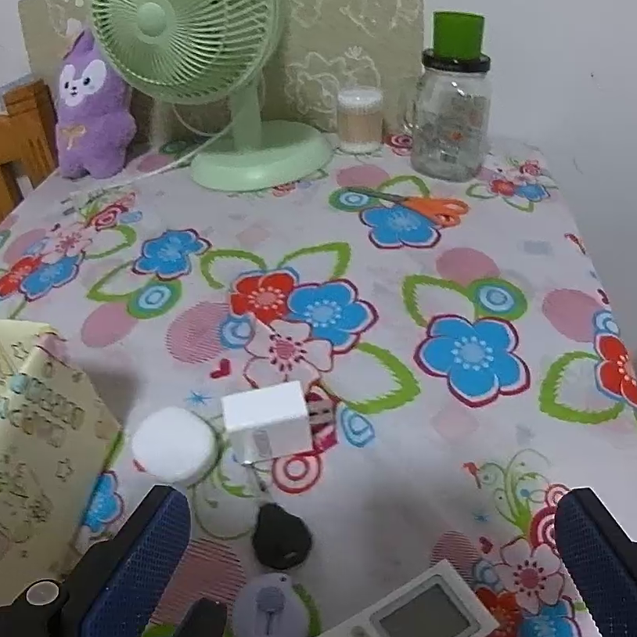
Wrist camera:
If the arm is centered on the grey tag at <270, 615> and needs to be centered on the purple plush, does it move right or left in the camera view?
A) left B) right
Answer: A
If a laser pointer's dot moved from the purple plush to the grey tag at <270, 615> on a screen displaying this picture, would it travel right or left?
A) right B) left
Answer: A
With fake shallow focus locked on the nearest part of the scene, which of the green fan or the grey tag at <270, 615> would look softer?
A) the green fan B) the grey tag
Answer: A
